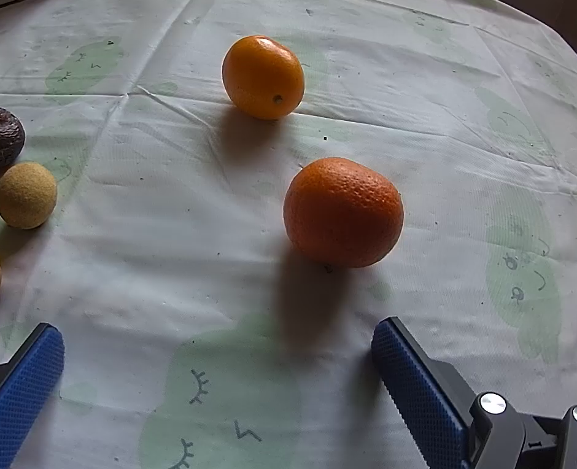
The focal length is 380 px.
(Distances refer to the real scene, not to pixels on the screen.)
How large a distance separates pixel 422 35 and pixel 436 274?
21.4cm

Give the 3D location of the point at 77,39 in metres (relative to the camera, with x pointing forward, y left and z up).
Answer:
(0.204, 0.139, 0.135)

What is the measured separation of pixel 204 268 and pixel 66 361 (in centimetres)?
5.6

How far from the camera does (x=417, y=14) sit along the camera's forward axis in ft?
0.94

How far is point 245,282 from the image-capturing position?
4.89 inches

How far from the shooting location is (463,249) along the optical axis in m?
0.14

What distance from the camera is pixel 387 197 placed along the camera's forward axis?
0.370 ft

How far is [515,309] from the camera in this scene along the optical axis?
0.436 ft

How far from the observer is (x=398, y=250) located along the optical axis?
0.461ft

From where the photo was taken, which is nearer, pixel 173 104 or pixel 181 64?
pixel 173 104

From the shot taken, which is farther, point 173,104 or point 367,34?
point 367,34

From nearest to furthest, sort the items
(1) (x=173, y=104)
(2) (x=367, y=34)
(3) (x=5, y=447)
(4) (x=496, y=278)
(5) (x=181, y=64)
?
1. (3) (x=5, y=447)
2. (4) (x=496, y=278)
3. (1) (x=173, y=104)
4. (5) (x=181, y=64)
5. (2) (x=367, y=34)

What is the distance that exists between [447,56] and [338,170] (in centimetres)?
20.3

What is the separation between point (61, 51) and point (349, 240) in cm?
22.1

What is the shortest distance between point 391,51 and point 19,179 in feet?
0.77

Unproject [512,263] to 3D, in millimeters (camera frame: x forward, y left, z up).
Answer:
(145, -100, -13)

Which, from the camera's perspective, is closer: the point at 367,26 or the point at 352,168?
the point at 352,168

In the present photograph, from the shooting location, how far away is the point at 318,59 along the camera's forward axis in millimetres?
211

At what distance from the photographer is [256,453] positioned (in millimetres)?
95

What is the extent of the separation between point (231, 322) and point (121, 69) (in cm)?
16.0

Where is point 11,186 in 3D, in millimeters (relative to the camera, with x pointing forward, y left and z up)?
(109, 99, 17)

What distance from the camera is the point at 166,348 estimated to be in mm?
108

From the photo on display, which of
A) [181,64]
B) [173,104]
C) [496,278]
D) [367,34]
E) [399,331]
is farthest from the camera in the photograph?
[367,34]
